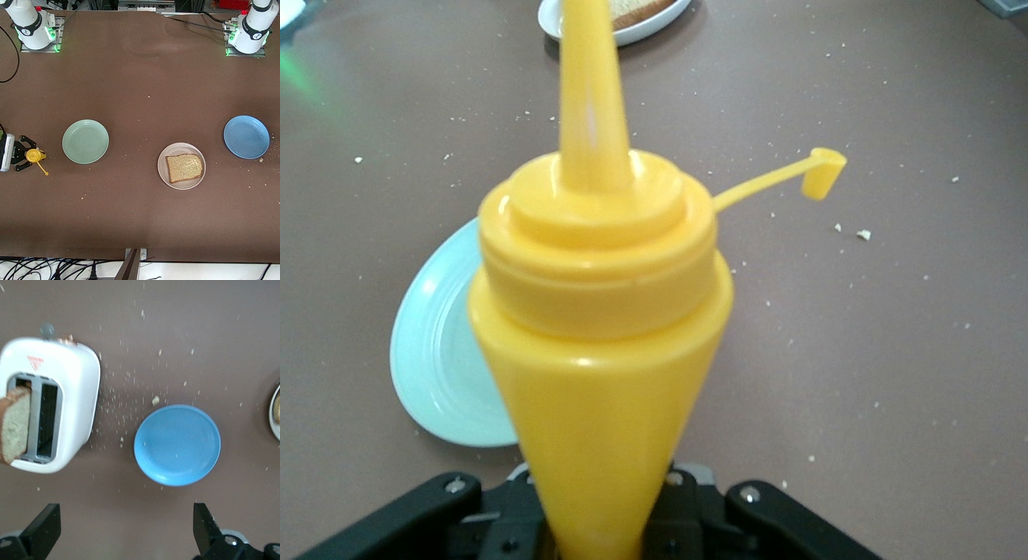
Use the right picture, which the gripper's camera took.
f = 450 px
in the picture how much farther away the little cap at (821, 172) is than pixel (835, 406)
Answer in mm. Answer in JSON.

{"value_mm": 80}

From where the camera is, is pixel (330, 173) the more distant one compared to pixel (347, 104)? Answer in JSON.

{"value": false}

Can you tell how far pixel (707, 101) is from the camera? Answer in mm. Answer in JSON.

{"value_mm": 418}

What's the spatial distance between pixel (707, 101) and the little cap at (821, 172)? Answer in mm. Answer in JSON.

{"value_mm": 143}

Which of these is closer to the viewer: pixel (357, 125) or pixel (987, 327)? Answer in JSON.

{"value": "pixel (987, 327)"}

